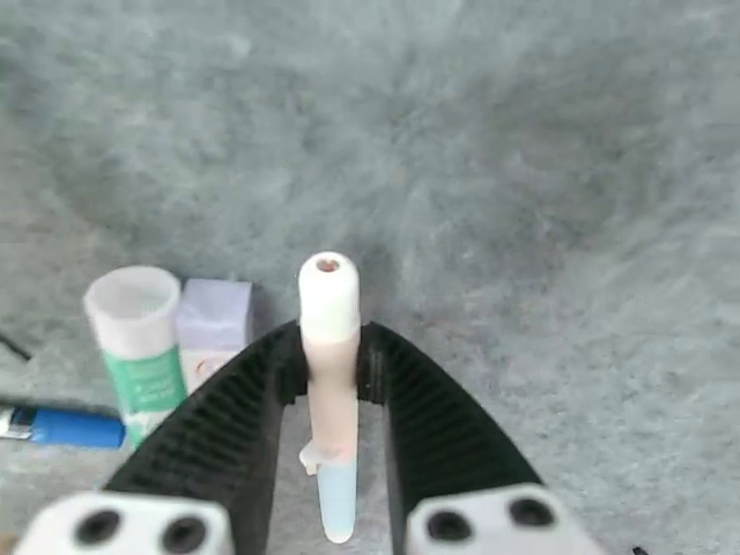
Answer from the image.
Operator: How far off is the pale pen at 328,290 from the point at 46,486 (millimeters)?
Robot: 162 mm
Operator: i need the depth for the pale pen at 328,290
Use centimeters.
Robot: 10.7 cm
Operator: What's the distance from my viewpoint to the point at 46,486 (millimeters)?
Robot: 197 mm
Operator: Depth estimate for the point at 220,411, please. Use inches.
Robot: 3.9 in
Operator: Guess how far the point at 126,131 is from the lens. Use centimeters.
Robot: 9.9 cm
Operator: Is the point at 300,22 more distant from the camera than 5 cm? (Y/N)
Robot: Y
